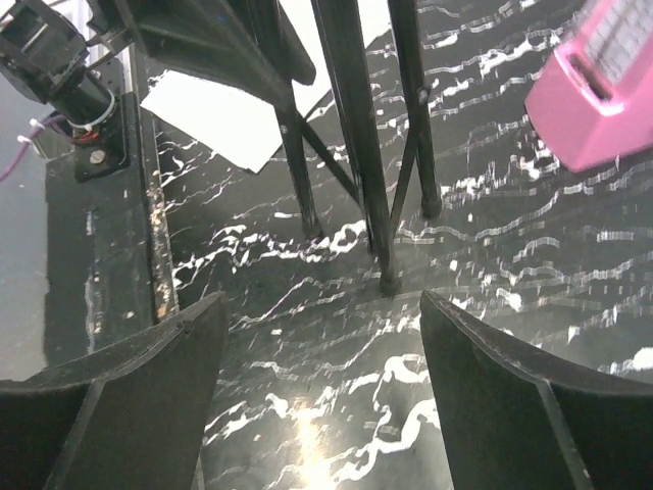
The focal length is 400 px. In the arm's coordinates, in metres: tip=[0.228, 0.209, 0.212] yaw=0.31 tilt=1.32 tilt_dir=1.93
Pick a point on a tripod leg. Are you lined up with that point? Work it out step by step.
Tripod leg: at (404, 20)
Spot straight below the gripper: (370, 378)
Gap right in the picture ≈ 0.041 m
Gap up in the picture ≈ 0.135 m
Picture right, in the arm's axes = (cos(yaw), sin(yaw)) = (cos(0.31), sin(0.31)) = (0.952, 0.305)
Picture up, in the arm's axes = (-sin(yaw), cos(yaw)) = (-0.305, 0.952)
Move = gap right · picture right + gap up · picture up = 0.041 · (0.952, 0.305) + 0.135 · (-0.305, 0.952) = (-0.002, 0.141) m
Target = tip + move = (0.228, 0.209) + (-0.002, 0.141) = (0.226, 0.350) m
Length of the move = √((-0.002)² + 0.141²) = 0.141 m
Lined up (within 0.02 m)? 0.141 ≥ 0.02, so no
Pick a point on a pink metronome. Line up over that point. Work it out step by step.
Pink metronome: at (590, 99)
Spot straight below the gripper: (370, 378)
Gap right in the picture ≈ 0.189 m
Gap up in the picture ≈ 0.197 m
Picture right, in the arm's axes = (cos(yaw), sin(yaw)) = (cos(0.31), sin(0.31)) = (0.952, 0.305)
Picture up, in the arm's axes = (-sin(yaw), cos(yaw)) = (-0.305, 0.952)
Move = gap right · picture right + gap up · picture up = 0.189 · (0.952, 0.305) + 0.197 · (-0.305, 0.952) = (0.120, 0.245) m
Target = tip + move = (0.228, 0.209) + (0.120, 0.245) = (0.348, 0.454) m
Length of the move = √(0.120² + 0.245²) = 0.273 m
Lined up before the move (within 0.02 m)? 0.273 ≥ 0.02, so no
